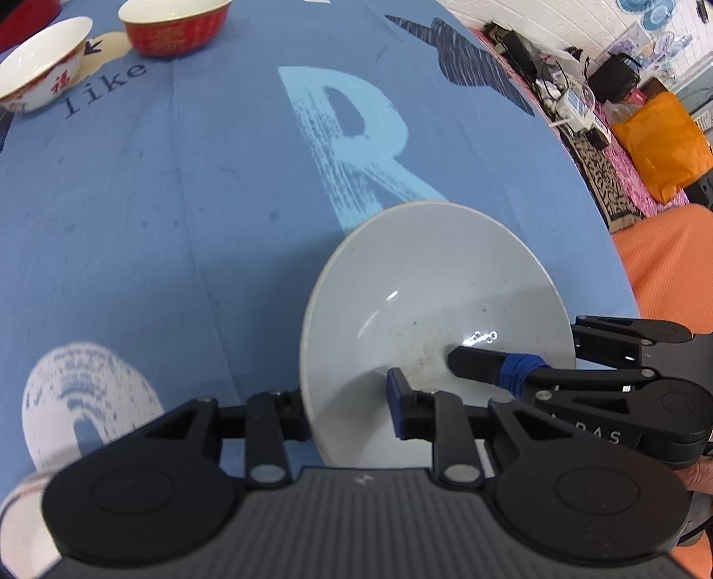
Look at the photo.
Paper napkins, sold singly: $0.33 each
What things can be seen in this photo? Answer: There is a white dish between black gripper jaws, some bowls, a blue printed tablecloth, an orange bag and some background clutter.
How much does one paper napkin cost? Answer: $0.33
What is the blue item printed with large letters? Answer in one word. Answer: Tablecloth
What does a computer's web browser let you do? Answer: A web browser lets you open and view websites.
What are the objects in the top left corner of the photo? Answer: red and white bowls
depth from camera for point (481, 93)
I need it in inches. Number only. Answer: 13.1
Which one's nearer, point (397, 339) or point (506, 423)? Answer: point (506, 423)
